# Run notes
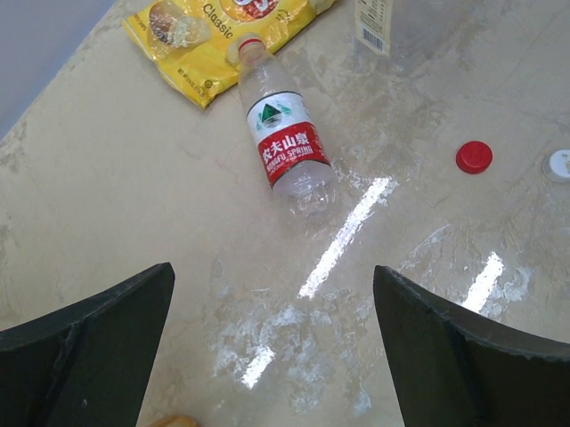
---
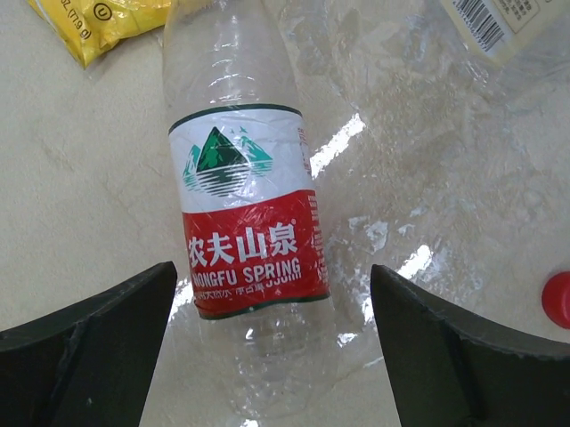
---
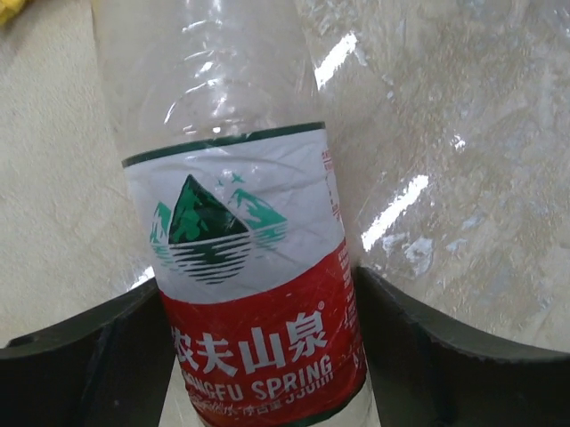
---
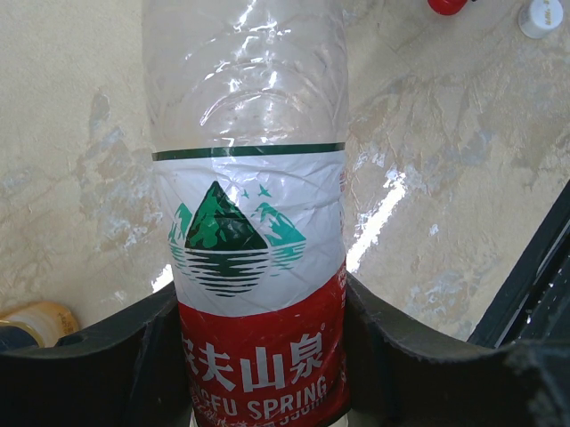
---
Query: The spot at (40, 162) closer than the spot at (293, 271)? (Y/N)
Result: N.
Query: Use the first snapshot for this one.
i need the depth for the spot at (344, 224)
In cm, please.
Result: ~35.6cm.
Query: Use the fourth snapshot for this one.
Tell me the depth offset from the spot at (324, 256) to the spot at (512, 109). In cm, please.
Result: ~18.9cm.
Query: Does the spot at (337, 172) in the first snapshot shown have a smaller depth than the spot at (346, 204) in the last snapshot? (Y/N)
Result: N.
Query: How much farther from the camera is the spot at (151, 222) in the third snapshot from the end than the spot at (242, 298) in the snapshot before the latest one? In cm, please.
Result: 10.9cm.
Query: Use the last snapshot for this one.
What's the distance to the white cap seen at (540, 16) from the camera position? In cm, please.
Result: ~27.4cm.
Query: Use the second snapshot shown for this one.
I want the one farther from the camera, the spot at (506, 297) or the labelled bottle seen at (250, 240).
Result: The spot at (506, 297).
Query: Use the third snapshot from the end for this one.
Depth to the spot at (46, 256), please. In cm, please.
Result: ~19.7cm.
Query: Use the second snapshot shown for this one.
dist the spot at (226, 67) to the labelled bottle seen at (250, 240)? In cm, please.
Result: ~7.3cm.
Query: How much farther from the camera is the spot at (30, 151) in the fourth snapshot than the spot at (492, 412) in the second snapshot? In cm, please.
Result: 18.7cm.
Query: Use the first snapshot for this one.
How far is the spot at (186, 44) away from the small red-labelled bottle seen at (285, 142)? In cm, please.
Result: ~22.7cm.
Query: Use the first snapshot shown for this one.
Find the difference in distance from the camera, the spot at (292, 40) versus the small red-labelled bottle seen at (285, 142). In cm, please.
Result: ~10.3cm.
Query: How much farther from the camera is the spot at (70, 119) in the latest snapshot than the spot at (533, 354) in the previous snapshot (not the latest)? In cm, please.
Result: 19.0cm.
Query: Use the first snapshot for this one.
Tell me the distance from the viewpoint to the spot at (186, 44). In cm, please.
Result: ~43.5cm.
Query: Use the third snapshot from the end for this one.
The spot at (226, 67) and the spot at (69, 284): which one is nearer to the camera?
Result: The spot at (226, 67).
